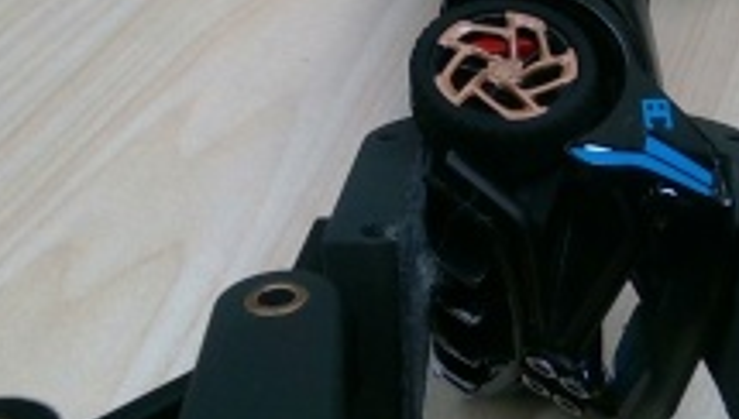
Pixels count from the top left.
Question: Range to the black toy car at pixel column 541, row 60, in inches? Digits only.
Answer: 3.2

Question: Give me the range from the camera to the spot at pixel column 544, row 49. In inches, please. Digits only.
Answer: 3.2

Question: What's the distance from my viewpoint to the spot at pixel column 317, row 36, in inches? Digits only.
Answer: 7.3

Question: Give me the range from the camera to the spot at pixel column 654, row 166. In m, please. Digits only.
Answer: 0.075

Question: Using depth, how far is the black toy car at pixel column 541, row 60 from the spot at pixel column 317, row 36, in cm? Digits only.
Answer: 11.2

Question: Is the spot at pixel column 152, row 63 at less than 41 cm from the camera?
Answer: yes

